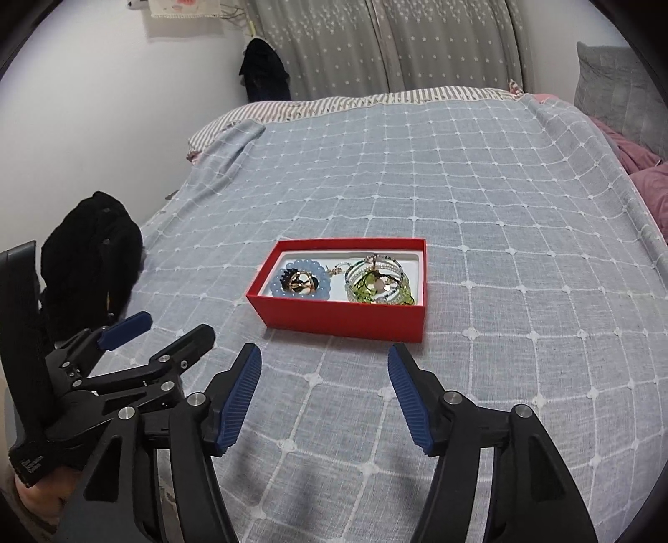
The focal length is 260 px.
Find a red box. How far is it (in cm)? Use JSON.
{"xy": [347, 320], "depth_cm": 24.1}
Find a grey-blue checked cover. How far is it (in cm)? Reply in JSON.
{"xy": [501, 217], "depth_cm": 34.1}
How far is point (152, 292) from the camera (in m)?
0.419
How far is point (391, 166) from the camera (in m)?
0.576
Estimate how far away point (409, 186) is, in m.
0.478
